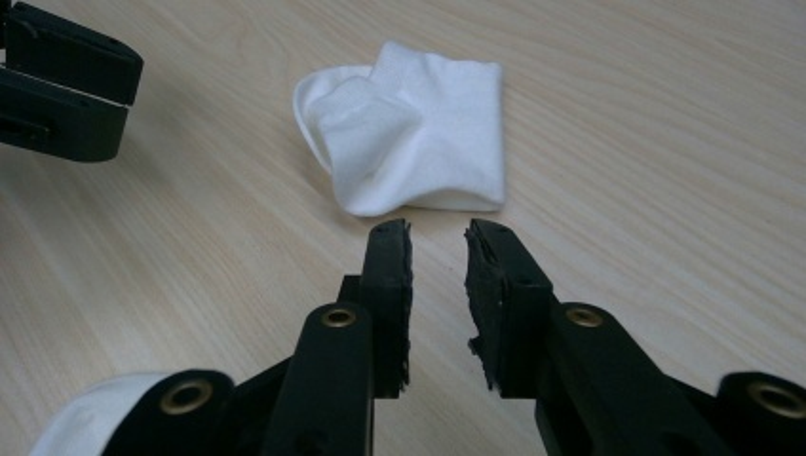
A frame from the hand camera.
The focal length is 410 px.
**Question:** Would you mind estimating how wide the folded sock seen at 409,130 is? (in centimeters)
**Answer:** 9 centimeters

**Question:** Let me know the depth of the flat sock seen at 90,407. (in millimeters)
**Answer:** 139 millimeters

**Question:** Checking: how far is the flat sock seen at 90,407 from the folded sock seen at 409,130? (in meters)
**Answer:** 0.15 meters

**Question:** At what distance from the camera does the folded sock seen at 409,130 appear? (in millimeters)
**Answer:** 177 millimeters

